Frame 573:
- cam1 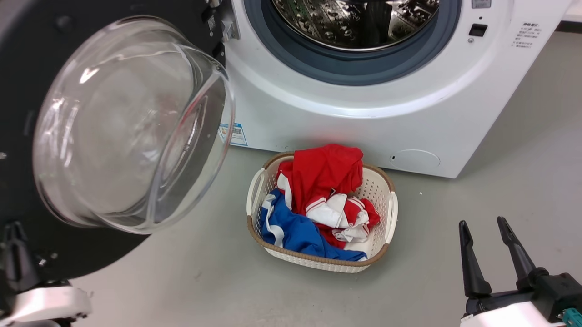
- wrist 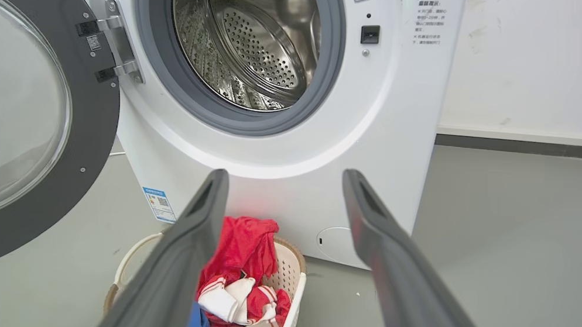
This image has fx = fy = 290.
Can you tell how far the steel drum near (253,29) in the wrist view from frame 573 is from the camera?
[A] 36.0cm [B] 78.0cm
[B]

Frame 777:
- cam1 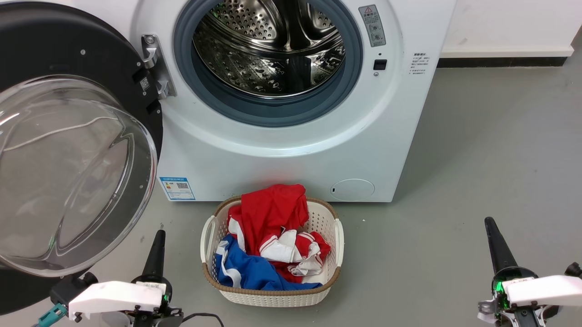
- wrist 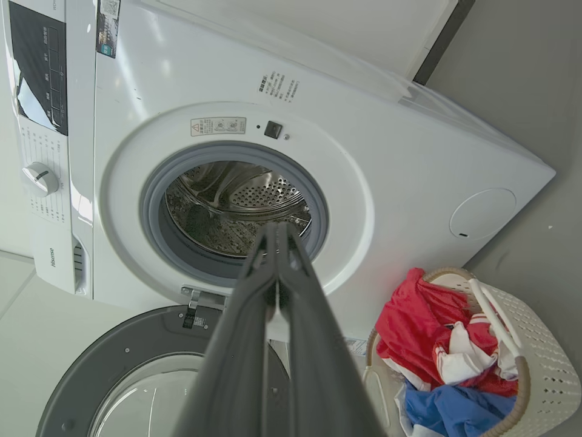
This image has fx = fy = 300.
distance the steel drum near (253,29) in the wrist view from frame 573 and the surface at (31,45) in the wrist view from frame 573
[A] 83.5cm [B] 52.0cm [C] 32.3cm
[B]

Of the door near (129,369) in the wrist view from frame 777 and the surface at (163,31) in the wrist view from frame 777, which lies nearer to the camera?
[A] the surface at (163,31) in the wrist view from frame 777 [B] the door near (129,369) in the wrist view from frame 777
[A]

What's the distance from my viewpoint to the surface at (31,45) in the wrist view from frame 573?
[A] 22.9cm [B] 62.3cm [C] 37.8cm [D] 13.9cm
[C]

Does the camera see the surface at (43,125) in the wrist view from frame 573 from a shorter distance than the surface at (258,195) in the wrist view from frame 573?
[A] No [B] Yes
[B]

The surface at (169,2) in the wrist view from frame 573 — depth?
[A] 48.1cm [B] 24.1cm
[A]

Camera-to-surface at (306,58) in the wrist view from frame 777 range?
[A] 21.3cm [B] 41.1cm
[B]

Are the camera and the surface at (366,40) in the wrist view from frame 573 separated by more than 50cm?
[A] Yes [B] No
[B]

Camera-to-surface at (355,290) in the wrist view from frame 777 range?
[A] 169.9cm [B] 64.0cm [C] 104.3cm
[B]

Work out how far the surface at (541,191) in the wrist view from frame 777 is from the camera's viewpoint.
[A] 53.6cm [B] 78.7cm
[A]

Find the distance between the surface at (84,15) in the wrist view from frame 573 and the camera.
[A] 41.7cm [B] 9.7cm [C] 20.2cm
[A]

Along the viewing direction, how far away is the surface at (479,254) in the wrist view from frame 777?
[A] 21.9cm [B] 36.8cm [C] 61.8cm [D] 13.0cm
[C]

